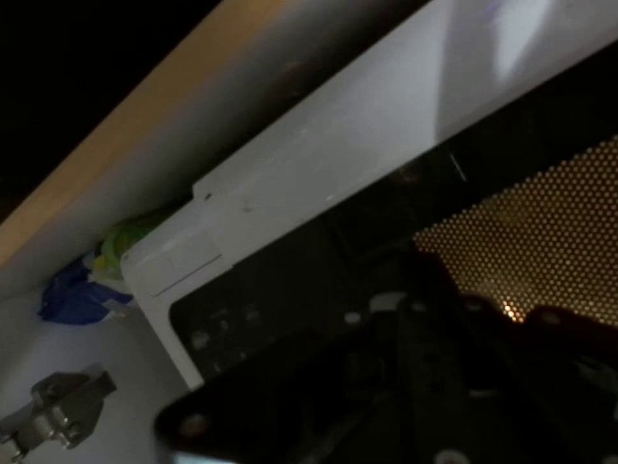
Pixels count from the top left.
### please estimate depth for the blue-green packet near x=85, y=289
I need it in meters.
0.344

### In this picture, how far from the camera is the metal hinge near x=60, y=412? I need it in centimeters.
31.3

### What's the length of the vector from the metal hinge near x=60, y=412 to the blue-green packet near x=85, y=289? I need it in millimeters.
82

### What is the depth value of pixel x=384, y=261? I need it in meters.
0.201

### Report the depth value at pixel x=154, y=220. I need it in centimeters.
31.5

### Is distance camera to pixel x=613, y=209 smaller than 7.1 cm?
No.

